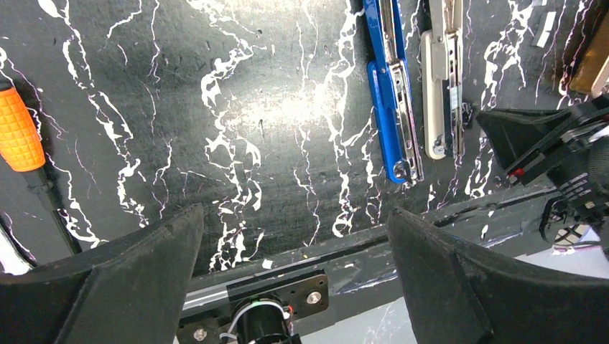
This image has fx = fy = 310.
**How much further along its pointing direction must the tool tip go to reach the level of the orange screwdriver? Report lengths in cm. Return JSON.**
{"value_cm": 7.9}

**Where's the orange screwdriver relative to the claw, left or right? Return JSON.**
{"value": "left"}

